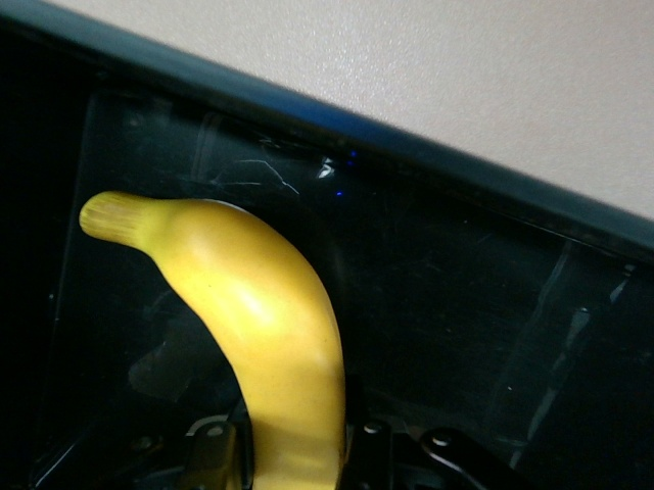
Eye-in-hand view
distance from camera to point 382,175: 15.8 cm.
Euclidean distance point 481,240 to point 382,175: 4.9 cm.
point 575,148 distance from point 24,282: 22.6 cm.
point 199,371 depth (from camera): 18.7 cm.
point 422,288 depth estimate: 17.0 cm.
